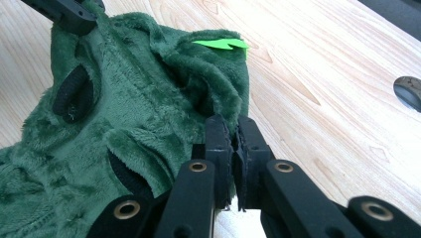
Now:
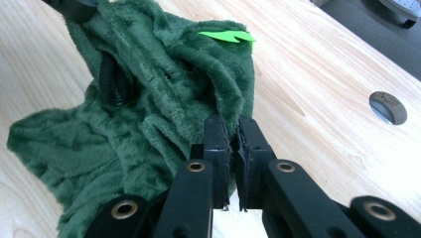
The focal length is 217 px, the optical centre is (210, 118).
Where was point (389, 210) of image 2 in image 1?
on the gripper
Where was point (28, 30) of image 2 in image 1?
[32, 24]
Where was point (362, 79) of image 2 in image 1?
[386, 63]
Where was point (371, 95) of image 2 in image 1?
[396, 81]
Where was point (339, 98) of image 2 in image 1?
[358, 85]
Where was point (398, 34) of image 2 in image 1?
out of view
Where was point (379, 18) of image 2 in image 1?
out of view
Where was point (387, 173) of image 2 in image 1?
[414, 166]
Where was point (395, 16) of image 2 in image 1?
out of view
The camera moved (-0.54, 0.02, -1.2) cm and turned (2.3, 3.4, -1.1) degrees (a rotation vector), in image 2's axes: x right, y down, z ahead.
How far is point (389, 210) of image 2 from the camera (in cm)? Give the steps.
Match in image 1: it moves with the camera, so can't triangulate
Estimated depth ≈ 5.3 cm
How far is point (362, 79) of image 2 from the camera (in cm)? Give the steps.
Match in image 1: (386, 63)
Lens distortion: small
With the camera's turn undone = (386, 63) rotated by (-2.3, -3.4, 1.1) degrees = (365, 77)
Parallax in x = 365 - 362 = 3 px, too small to triangulate
Estimated depth ≈ 29.2 cm
